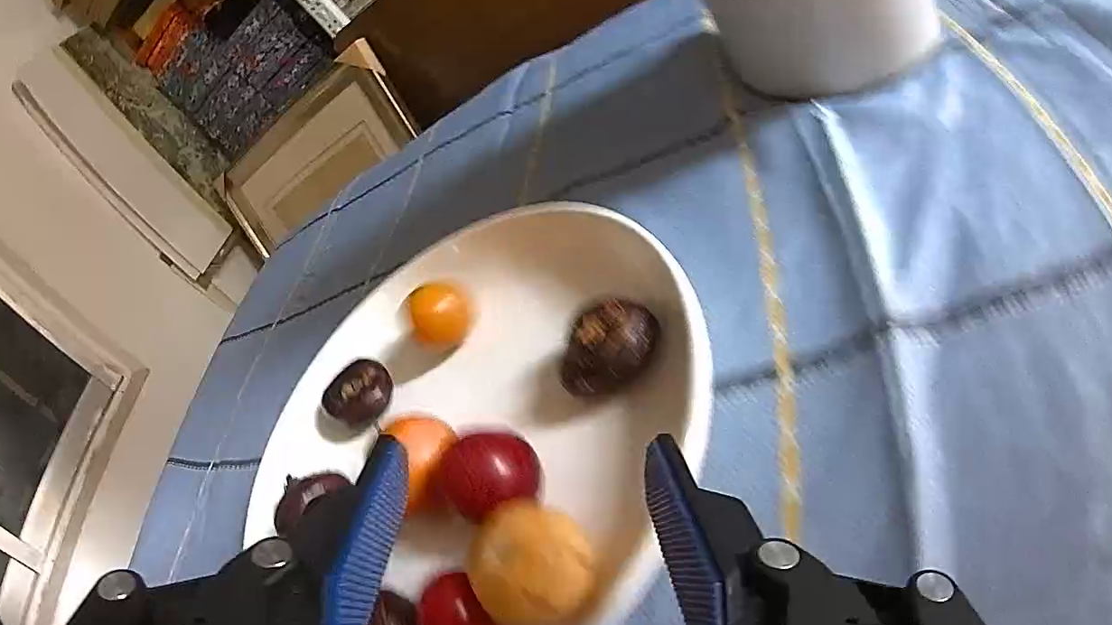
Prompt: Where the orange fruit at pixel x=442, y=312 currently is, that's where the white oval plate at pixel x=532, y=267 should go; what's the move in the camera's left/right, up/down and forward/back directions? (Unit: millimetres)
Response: left 47, then down 23, then back 2

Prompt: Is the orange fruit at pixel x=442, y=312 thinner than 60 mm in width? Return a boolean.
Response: True

